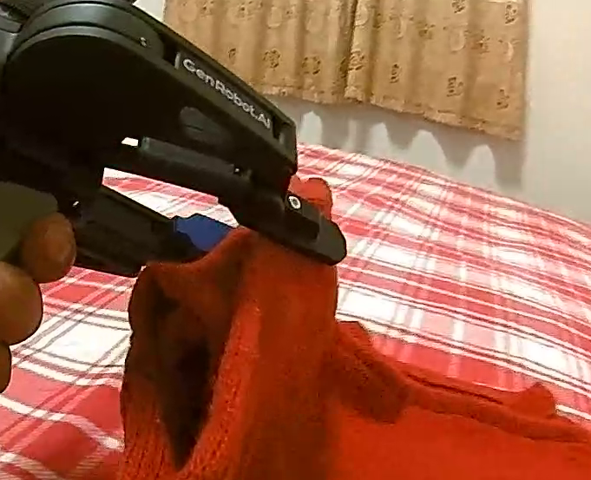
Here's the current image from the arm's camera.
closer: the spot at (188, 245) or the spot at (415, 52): The spot at (188, 245).
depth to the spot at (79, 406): 0.27m.
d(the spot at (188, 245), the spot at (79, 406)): 0.14m.
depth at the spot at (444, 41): 1.90m.
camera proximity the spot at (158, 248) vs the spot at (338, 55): The spot at (158, 248).
